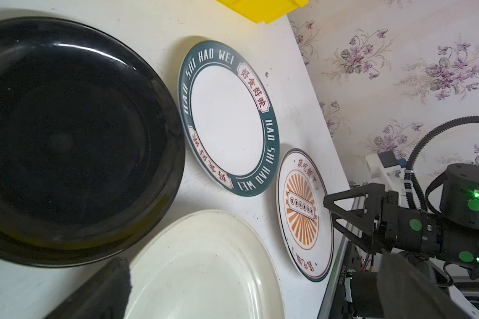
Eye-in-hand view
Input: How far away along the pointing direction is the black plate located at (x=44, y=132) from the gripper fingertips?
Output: roughly 8 cm
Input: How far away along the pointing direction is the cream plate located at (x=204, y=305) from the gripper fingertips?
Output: roughly 7 cm
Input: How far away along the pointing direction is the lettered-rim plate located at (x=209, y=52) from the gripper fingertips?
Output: roughly 25 cm
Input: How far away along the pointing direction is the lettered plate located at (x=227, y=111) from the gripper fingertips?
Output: roughly 23 cm
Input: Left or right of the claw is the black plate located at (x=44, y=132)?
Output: left
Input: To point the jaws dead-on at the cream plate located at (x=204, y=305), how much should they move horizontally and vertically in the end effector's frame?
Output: left 4 cm / down 14 cm
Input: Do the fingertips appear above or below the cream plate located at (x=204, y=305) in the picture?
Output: above
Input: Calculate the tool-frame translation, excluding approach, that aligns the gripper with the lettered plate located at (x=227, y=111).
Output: left 3 cm / down 4 cm
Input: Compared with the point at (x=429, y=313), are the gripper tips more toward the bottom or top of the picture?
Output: top
